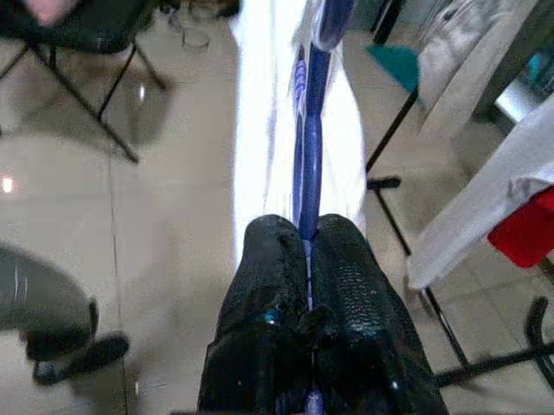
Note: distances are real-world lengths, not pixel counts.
Measured point to point, the spot at (281, 220) and the spot at (55, 214) are 41.7 in apart.
The distance from the camera to the spot at (333, 299) is 2.6 in.
The spot at (333, 299) and the spot at (410, 228) are 45.7 in apart.
